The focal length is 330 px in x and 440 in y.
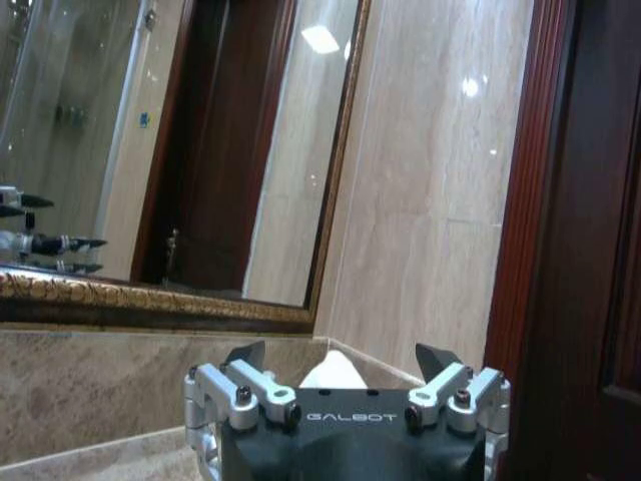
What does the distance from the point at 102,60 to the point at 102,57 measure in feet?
0.04

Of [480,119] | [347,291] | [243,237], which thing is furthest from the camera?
[243,237]

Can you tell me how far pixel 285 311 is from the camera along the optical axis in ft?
2.31

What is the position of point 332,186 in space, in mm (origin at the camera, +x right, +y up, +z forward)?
(20, 105, 788)

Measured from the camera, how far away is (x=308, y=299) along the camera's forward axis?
768mm

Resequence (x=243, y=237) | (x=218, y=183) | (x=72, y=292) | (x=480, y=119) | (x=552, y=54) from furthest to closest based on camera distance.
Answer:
1. (x=218, y=183)
2. (x=243, y=237)
3. (x=480, y=119)
4. (x=552, y=54)
5. (x=72, y=292)

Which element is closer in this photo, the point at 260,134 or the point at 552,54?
the point at 552,54

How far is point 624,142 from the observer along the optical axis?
2.163 ft

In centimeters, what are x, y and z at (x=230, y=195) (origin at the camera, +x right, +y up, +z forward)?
(-37.5, 15.1, 133.4)

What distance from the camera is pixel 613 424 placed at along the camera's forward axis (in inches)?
23.91

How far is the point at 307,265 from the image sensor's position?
3.078ft

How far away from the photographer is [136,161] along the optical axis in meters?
1.65

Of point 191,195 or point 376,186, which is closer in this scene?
point 376,186

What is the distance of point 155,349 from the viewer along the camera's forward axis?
50.5cm

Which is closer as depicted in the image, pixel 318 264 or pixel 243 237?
pixel 318 264

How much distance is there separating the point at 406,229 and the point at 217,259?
82.2 cm

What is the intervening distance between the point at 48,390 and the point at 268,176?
2.502 feet

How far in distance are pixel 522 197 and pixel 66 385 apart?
30.84 inches

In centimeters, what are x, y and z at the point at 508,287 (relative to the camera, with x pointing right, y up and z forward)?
(36.1, -6.1, 64.1)

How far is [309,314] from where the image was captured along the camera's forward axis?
768mm

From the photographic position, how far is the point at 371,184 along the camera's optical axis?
875mm

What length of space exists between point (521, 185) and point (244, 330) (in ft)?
1.92

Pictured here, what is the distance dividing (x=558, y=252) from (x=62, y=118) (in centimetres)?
217.9
